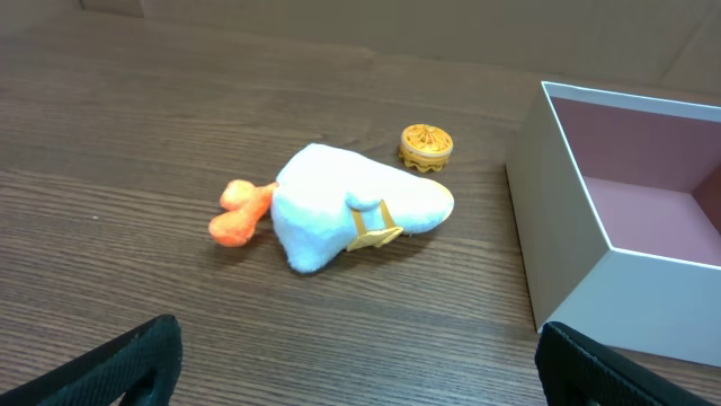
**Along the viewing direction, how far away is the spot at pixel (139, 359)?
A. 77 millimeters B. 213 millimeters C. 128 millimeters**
A. 77 millimeters

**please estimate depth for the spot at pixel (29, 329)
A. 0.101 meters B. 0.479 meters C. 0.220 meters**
C. 0.220 meters

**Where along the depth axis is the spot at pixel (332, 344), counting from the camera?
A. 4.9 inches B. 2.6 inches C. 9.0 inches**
C. 9.0 inches

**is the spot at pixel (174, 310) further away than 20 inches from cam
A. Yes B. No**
B. No

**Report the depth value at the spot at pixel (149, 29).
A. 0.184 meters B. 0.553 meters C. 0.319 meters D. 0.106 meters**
B. 0.553 meters

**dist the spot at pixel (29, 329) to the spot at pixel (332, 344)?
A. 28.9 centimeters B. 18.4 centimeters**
B. 18.4 centimeters

